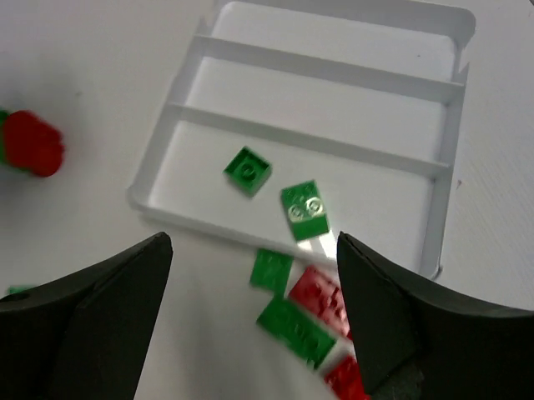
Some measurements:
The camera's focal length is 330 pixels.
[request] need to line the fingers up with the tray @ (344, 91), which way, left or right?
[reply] Right
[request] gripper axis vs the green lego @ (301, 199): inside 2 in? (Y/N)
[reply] N
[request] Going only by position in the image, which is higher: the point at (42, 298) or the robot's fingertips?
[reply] The robot's fingertips
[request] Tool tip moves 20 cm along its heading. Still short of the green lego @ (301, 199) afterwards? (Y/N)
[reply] N
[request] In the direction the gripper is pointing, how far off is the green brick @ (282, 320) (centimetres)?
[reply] 0.8 cm
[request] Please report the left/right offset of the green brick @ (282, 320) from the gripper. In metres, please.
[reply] 0.018 m to the right
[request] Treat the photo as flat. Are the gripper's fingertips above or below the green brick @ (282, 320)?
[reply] Above
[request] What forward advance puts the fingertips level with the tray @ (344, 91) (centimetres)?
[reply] 19.1 cm
